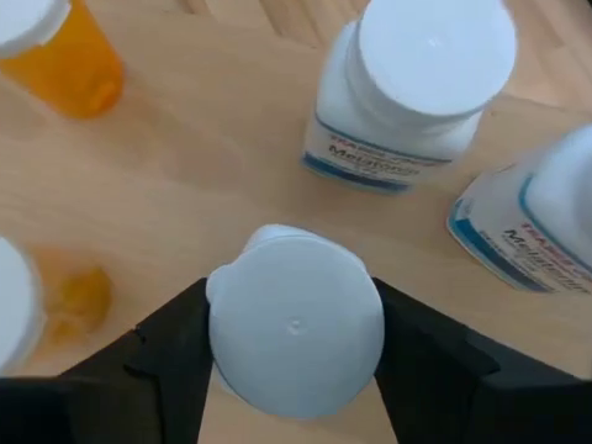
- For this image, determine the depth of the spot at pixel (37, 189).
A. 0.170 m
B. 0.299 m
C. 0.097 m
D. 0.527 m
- A
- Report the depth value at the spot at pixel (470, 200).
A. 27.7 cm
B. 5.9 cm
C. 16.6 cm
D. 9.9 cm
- C
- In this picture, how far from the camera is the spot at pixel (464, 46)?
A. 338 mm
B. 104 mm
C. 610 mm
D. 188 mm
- B
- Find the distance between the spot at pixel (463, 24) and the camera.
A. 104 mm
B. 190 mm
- A
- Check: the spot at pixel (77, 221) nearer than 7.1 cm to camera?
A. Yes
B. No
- B
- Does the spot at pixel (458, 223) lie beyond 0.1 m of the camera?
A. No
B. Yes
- B
